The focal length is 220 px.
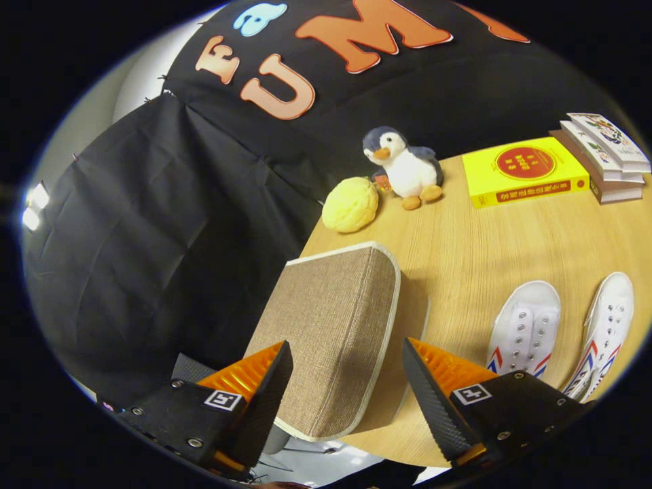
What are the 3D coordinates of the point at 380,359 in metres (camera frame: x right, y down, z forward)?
(0.055, 0.137, 0.198)

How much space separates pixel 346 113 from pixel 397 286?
0.709 metres

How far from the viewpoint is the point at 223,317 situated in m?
1.003

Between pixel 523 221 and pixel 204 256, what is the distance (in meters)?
1.169

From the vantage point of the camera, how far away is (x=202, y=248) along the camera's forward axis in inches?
37.99

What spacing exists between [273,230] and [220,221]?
0.921 feet

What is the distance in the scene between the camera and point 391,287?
0.796ft

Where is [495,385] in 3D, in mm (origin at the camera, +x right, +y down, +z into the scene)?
(70, 68, 54)

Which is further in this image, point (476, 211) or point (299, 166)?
point (299, 166)

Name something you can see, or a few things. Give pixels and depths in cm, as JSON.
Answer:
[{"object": "worktop", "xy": [479, 244], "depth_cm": 31.6}, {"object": "storage box", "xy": [329, 333], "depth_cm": 21.0}, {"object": "stuffed penguin", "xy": [407, 166], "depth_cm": 44.8}, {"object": "yellow book", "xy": [523, 171], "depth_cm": 27.5}, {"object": "round yellow cushion", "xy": [350, 204], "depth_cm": 54.5}]

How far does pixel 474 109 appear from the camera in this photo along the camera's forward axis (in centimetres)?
40.4

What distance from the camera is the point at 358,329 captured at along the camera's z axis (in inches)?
7.73

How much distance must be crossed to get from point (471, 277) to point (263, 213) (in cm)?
99.3

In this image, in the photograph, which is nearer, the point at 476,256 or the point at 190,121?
the point at 476,256

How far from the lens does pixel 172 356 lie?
78.5cm

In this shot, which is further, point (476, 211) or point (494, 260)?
point (476, 211)

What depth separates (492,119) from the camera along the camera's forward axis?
1.289 feet

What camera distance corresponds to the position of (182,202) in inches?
35.40
